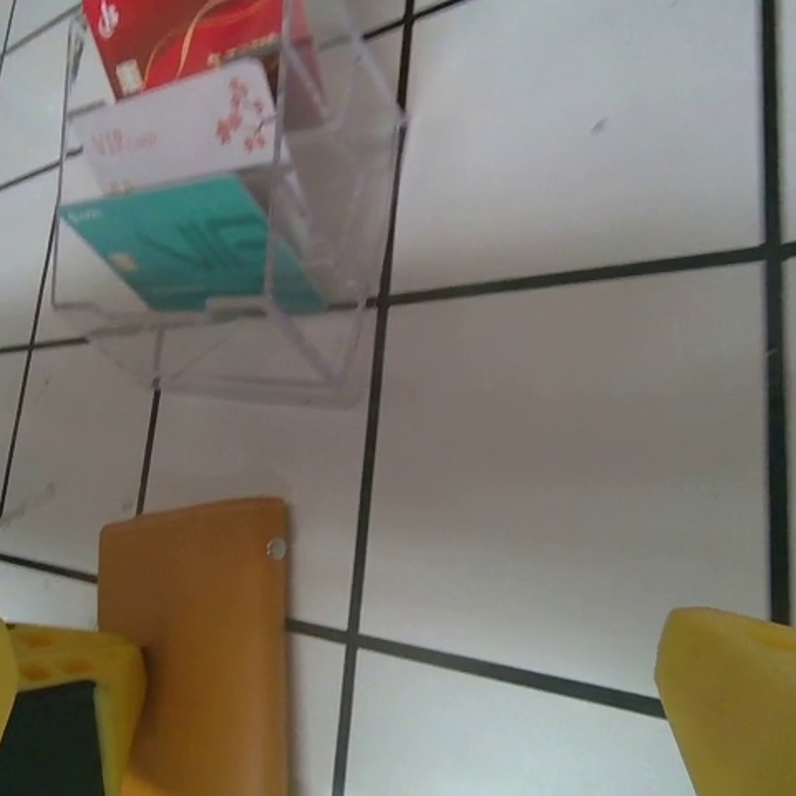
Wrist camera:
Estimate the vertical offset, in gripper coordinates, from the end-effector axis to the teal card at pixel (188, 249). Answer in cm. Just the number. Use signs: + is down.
-2.4

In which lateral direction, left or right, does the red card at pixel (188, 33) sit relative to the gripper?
left

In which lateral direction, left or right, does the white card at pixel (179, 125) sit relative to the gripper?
left

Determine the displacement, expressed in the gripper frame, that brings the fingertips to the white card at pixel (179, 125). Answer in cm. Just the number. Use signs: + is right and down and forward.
(-4.5, -6.0, 14.5)

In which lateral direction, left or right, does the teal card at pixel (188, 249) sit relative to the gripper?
left

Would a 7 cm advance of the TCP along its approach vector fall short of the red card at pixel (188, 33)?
yep

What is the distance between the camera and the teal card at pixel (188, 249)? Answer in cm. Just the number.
20.7

